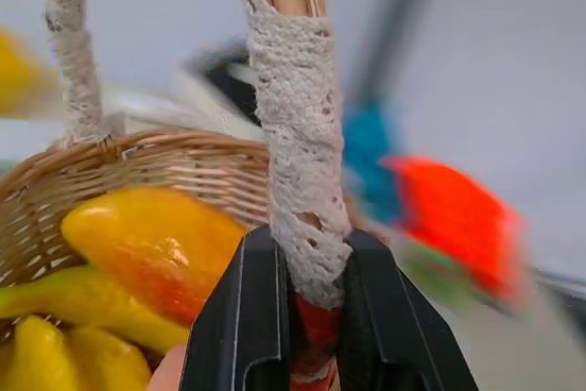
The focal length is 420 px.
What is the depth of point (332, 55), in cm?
6.9
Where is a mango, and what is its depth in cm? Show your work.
Location: (158, 240)
Edges: (121, 283), (176, 190)
Size in the image = √((176 - 121)² + (283 - 190)²) = 108 px
Actual size ≈ 5.2 cm
Distance from the camera = focal length × actual size / size in the image = 420 × 5.2 / 108 = 20.2 cm
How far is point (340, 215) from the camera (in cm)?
7.3
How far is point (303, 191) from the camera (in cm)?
7.1
